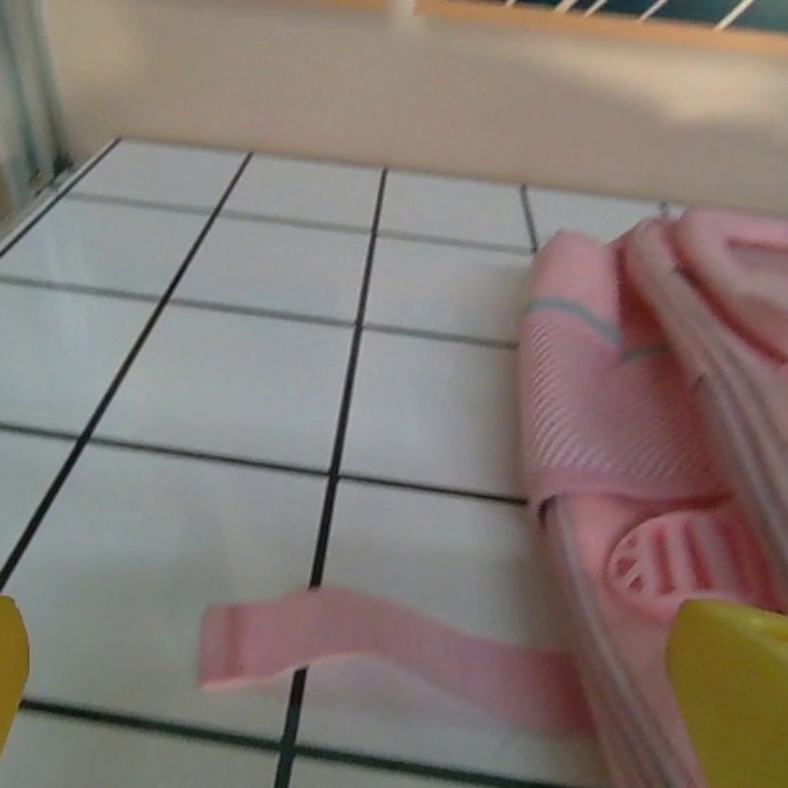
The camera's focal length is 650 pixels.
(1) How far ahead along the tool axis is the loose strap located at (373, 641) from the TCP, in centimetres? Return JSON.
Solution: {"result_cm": 7.7}
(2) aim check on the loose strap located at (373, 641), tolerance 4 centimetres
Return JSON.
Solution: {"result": false}
